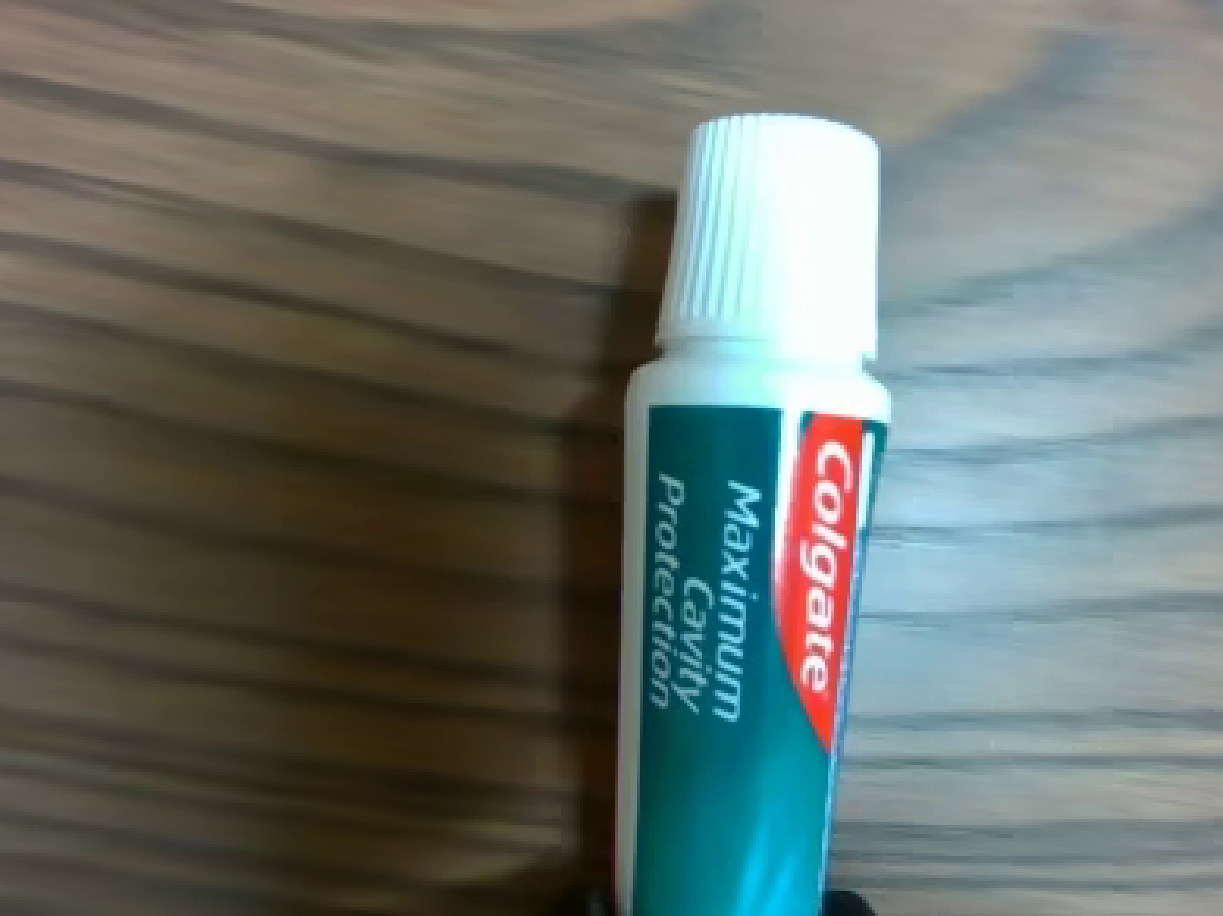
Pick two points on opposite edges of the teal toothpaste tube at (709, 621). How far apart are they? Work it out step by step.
Real size ≈ 1.8 cm
Endpoints: (623, 618), (852, 626)
Size in the image = √((852 − 623)² + (626 − 618)²) = 229 px
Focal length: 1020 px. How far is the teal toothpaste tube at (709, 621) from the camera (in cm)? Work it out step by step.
Depth = focal length × real size ÷ size in the image = 1020 × 1.8 ÷ 229 = 8.0 cm
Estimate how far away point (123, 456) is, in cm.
9.3
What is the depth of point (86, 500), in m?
0.093
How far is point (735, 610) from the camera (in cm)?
7.7
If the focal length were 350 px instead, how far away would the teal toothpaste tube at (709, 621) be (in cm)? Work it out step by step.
Depth = focal length × real size ÷ size in the image = 350 × 1.8 ÷ 229 = 2.8 cm
